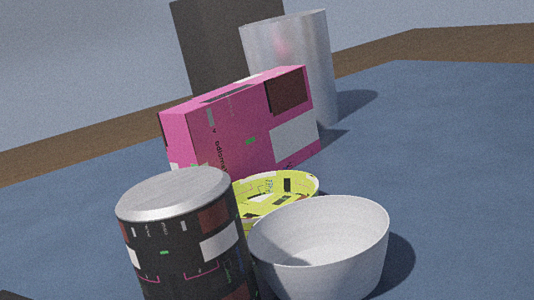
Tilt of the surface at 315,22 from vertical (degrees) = 1
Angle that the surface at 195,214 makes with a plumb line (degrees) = 0
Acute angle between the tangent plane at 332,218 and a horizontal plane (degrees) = 74
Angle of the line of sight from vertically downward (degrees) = 72
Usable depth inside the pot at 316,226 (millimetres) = 40
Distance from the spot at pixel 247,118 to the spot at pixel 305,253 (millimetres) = 195
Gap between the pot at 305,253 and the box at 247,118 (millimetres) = 128
